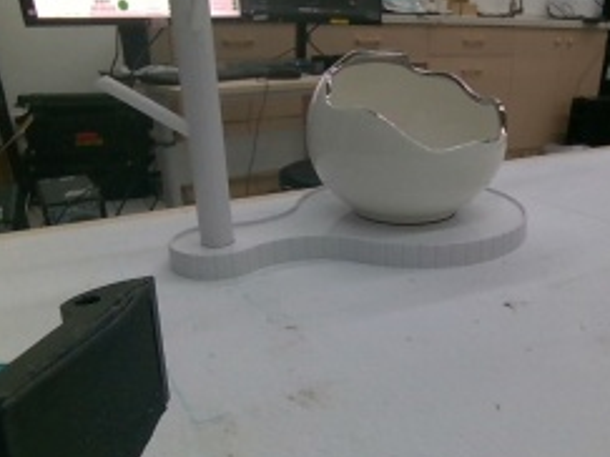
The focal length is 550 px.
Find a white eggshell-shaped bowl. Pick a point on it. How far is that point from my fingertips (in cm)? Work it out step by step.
Where the fingertips would meet: pixel (415, 307), depth ≈ 11.4 cm
White eggshell-shaped bowl: pixel (390, 166), depth ≈ 32.6 cm
Ahead = object depth - fingertip depth = 32.6 - 11.4 = 21.2 cm
Right of the fingertips ≈ 0.3 cm
Down from the fingertips ≈ -7.0 cm
Distance = sqrt(ahead^2 + right^2 + down^2) = sqrt(21.2^2 + 0.3^2 + (-7.0)^2) = 22.3 cm
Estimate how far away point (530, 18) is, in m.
2.862
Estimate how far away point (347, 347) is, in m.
0.251
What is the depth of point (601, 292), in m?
0.307
